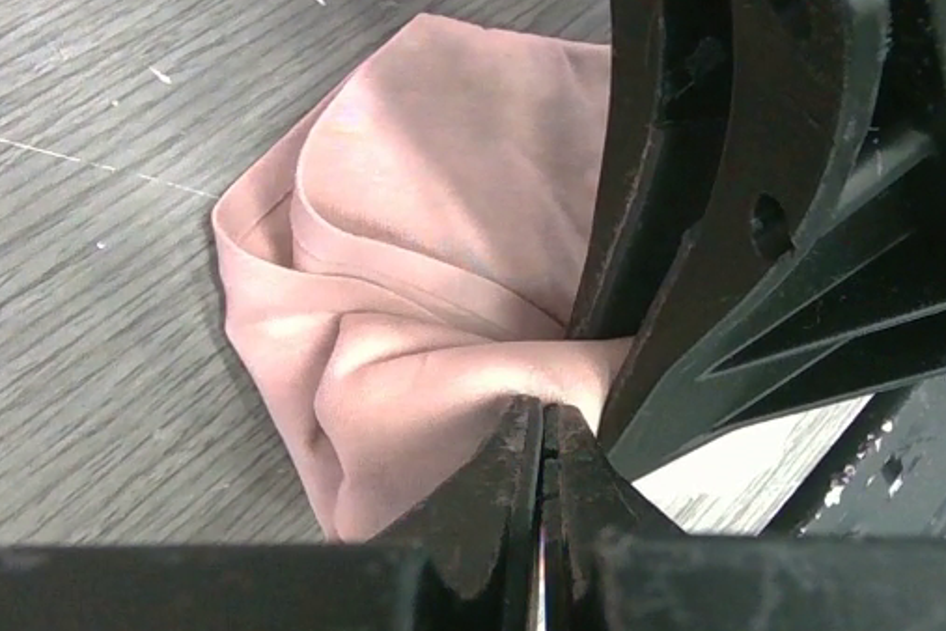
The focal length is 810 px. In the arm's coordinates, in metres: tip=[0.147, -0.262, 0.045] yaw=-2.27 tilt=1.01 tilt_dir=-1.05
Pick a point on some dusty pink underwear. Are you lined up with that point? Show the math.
Dusty pink underwear: at (402, 226)
Spot straight below the gripper: (467, 407)
Gap right in the image ≈ -0.020 m
Gap up in the image ≈ 0.037 m
Image right, in the arm's axes = (cos(yaw), sin(yaw)) = (cos(-2.27), sin(-2.27)) = (-0.644, -0.765)
Image up, in the arm's axes = (-sin(yaw), cos(yaw)) = (0.765, -0.644)
Move = gap right · image right + gap up · image up = -0.020 · (-0.644, -0.765) + 0.037 · (0.765, -0.644) = (0.041, -0.009) m
New position = tip + move = (0.147, -0.262) + (0.041, -0.009) = (0.188, -0.271) m
Length of the move = √(0.041² + (-0.009)²) = 0.042 m
Lined up (within 0.02 m)? 0.042 ≥ 0.02, so no
